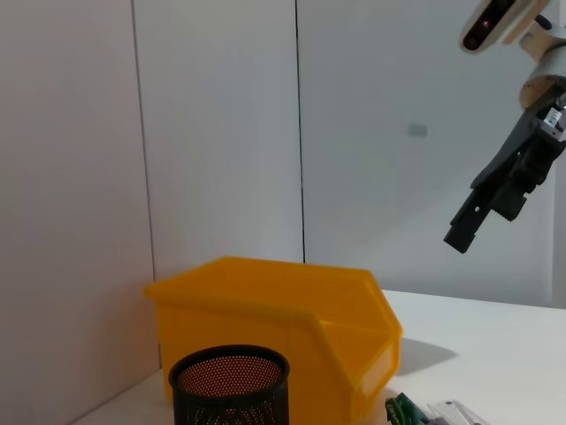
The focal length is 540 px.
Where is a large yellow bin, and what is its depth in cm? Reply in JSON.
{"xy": [327, 345], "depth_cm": 43.3}
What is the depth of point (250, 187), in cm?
78.5
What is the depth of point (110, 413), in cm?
52.0
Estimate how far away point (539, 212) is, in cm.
83.1
